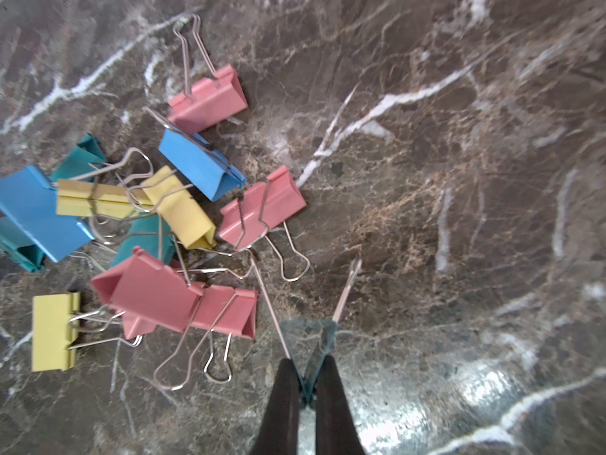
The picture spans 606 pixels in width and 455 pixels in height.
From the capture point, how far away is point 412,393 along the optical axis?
14.0 centimetres

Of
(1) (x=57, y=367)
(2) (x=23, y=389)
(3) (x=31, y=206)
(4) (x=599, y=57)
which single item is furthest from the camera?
(2) (x=23, y=389)

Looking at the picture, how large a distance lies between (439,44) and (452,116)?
0.040m

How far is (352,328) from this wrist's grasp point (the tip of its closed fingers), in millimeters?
62

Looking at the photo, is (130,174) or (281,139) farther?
(130,174)

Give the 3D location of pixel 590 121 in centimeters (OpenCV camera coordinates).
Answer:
(14.2, -4.9, 12.7)

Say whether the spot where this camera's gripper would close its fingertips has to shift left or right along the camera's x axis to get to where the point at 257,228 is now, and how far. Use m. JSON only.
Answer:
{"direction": "left", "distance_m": 0.027}

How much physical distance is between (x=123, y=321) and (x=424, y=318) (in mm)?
191

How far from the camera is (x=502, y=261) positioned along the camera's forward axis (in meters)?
0.133

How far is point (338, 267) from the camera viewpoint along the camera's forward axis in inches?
6.01

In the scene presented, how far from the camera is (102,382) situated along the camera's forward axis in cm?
19.0

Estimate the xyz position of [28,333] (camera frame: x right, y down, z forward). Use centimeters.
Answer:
(-23.2, 8.3, 21.1)

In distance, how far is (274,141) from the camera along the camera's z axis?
0.166 metres

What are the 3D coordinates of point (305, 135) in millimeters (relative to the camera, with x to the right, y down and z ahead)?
(1, -54, 161)

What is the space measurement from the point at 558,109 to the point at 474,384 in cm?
13.8

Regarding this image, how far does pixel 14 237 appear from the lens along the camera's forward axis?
0.653ft

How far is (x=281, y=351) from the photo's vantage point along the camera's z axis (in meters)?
0.159

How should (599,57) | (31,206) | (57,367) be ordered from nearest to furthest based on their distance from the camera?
(599,57) < (31,206) < (57,367)

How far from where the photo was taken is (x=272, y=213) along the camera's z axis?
151mm

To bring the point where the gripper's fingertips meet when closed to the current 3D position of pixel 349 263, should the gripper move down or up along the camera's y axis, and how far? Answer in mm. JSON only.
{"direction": "up", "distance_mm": 31}

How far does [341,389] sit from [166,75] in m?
0.220

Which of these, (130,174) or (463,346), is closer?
(463,346)

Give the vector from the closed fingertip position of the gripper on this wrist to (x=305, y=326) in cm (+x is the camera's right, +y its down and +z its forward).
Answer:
(0.2, 0.6, 6.1)

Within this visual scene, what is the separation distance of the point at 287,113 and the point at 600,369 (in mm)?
205

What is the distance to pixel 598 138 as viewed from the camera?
0.126 m

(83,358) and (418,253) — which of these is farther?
(83,358)

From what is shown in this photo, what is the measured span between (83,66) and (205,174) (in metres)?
0.168
